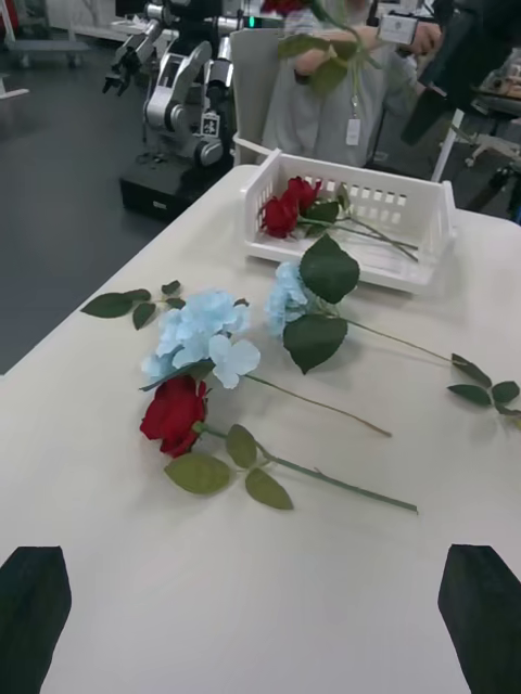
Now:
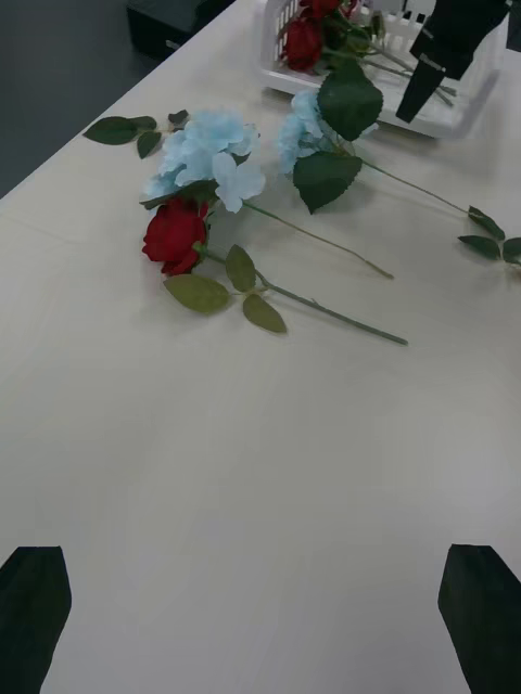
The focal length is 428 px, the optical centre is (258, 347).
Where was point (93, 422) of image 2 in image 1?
[87, 643]
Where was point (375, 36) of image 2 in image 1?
[341, 207]
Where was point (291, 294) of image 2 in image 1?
[293, 464]
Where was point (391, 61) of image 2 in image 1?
[358, 225]
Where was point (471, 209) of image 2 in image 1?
[454, 357]
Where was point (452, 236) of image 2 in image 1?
[440, 386]
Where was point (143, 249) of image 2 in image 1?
[141, 428]
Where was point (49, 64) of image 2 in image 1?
[48, 225]
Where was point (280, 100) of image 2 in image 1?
[263, 265]
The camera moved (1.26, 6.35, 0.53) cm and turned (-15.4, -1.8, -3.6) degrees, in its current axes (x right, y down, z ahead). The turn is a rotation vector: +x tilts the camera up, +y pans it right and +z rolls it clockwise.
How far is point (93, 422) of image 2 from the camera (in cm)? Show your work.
In image 1: (87, 643)
Lens distortion: too large to triangulate
Estimated depth: about 39.2 cm
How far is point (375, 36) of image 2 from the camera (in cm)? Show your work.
In image 1: (341, 207)
Lens distortion: too large to triangulate
Estimated depth: about 76.1 cm
